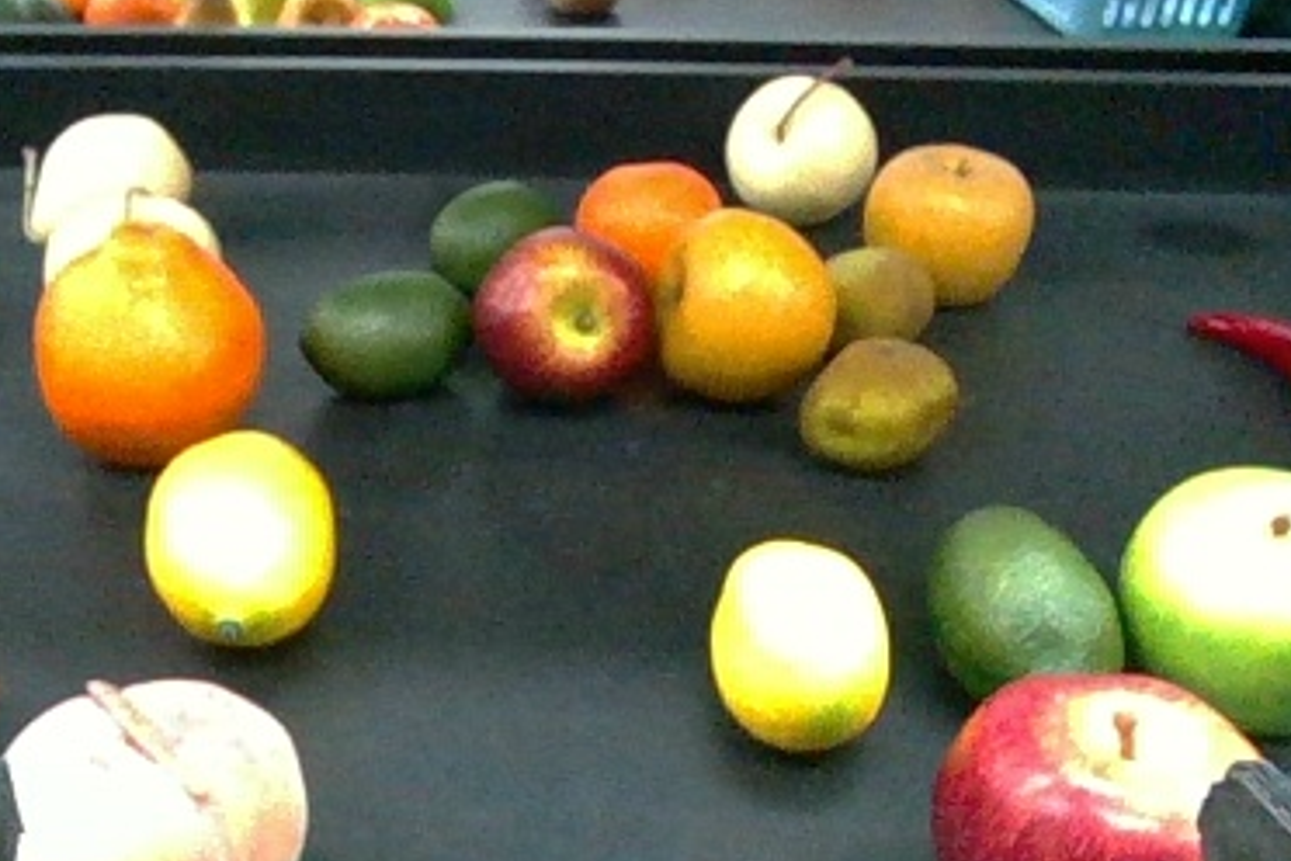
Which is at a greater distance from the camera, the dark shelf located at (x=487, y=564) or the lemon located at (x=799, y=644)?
dark shelf
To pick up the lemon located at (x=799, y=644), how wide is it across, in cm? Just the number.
5.6
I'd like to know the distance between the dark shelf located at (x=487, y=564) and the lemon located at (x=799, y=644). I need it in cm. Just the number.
15.7
